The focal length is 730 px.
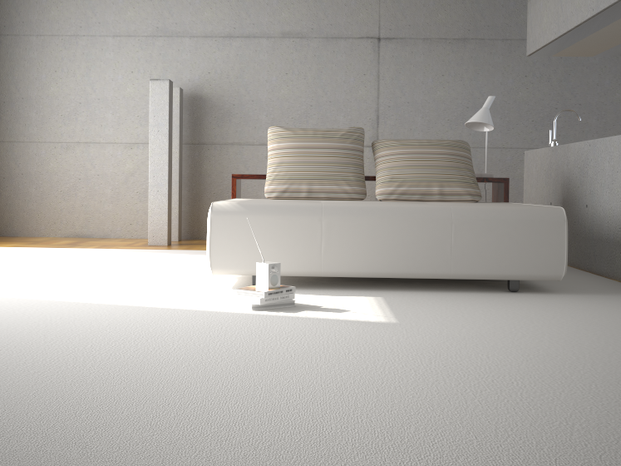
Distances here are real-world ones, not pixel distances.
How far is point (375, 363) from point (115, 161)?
6.35 m

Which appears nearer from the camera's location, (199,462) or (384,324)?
(199,462)

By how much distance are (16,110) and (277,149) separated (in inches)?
160

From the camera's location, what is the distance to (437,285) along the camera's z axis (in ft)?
15.7

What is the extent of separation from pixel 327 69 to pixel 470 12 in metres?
1.74

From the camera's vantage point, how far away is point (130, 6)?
8238mm

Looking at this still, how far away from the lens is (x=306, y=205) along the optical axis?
14.5 ft

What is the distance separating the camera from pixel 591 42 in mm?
6657

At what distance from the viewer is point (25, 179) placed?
8.37 metres

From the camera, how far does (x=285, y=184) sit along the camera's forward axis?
564 cm

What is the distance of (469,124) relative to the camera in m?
6.22

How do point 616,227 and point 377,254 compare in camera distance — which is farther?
point 616,227

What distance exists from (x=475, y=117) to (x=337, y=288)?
235cm

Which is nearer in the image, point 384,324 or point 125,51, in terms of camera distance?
point 384,324

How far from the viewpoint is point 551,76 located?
8272 mm

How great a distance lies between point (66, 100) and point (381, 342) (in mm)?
6458

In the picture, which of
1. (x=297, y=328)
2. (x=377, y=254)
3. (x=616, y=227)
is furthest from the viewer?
(x=616, y=227)

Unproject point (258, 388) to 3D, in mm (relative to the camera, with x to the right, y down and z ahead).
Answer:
(-162, 476, 2279)

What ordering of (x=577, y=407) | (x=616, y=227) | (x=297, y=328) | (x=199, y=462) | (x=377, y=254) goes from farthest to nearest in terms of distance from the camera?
1. (x=616, y=227)
2. (x=377, y=254)
3. (x=297, y=328)
4. (x=577, y=407)
5. (x=199, y=462)

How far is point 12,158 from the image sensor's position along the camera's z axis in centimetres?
835

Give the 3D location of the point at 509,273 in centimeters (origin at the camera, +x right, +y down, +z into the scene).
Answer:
(118, 24, 440)

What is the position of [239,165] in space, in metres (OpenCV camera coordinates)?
(-0.82, -0.77, 8.35)

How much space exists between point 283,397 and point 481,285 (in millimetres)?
2893
